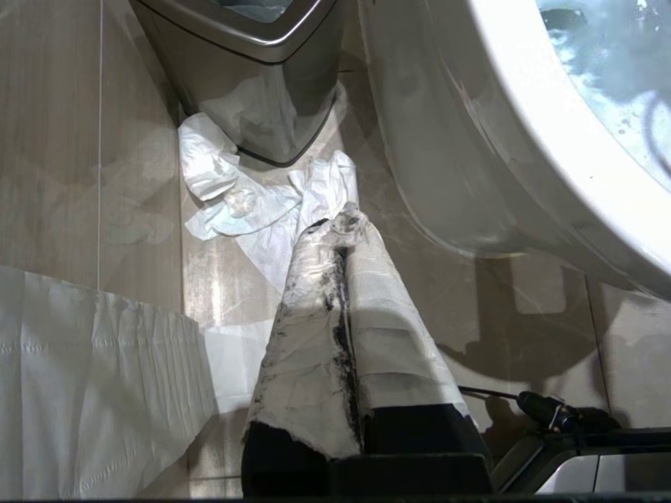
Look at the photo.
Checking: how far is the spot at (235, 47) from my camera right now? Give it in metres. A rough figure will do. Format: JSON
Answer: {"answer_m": 0.43}
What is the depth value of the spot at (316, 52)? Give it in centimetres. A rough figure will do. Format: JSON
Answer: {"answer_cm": 49}
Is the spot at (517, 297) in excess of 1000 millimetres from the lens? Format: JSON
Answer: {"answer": false}
